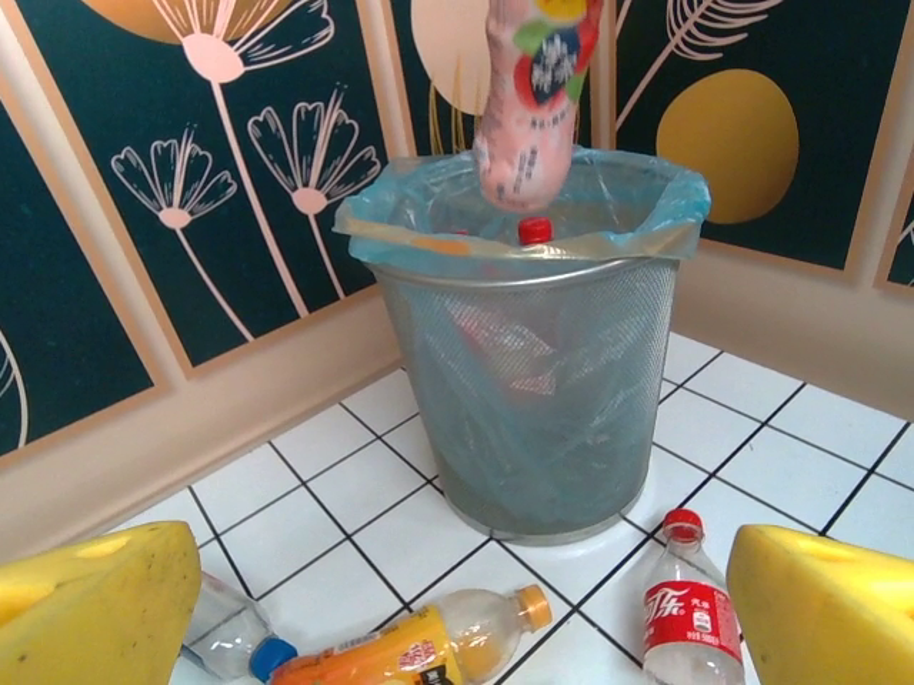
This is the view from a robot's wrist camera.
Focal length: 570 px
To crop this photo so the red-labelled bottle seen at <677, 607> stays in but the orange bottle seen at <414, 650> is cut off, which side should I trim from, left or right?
Left.
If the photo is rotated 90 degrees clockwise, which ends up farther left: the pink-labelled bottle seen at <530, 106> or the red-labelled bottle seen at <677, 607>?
The red-labelled bottle.
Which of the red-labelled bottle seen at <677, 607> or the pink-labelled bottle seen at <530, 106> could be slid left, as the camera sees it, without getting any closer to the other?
The pink-labelled bottle.
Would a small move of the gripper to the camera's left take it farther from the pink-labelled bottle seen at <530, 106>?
Yes.
